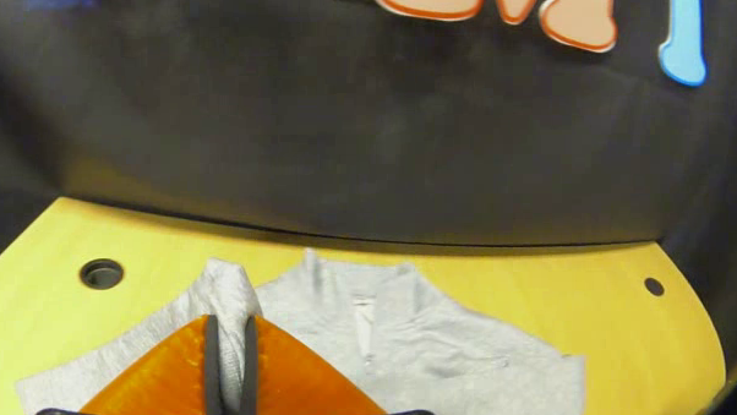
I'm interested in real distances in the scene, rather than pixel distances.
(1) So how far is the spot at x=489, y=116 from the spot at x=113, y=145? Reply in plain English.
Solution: They're about 438 millimetres apart.
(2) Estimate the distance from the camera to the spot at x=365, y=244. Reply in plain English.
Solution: It's about 525 millimetres away.
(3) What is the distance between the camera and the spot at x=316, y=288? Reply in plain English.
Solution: It's 417 millimetres away.
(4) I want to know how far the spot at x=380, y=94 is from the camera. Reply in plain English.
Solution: That's 406 millimetres.
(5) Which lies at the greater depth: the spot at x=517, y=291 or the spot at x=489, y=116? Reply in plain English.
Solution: The spot at x=517, y=291, it's more distant.
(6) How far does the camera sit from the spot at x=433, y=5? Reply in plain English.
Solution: Around 343 millimetres.
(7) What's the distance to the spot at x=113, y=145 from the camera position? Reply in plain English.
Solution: Estimated at 371 millimetres.
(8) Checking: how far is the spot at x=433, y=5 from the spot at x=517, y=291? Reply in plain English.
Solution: Approximately 406 millimetres.
